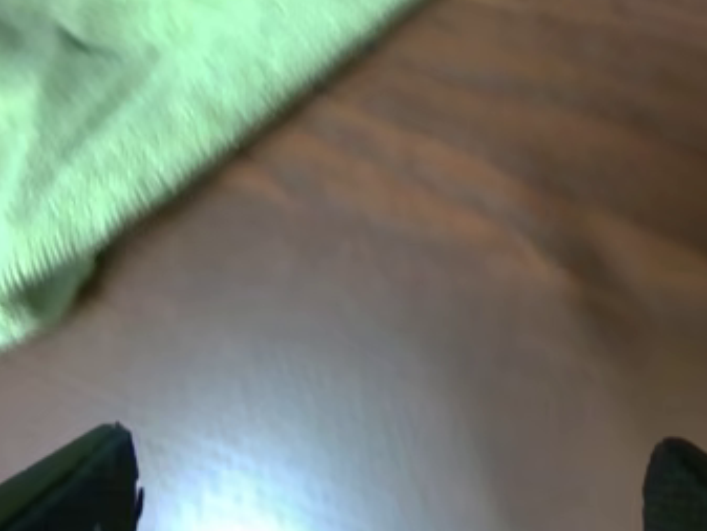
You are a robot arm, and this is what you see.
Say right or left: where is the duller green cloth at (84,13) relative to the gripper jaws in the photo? left
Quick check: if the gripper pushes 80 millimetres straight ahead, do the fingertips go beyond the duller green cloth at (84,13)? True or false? False.
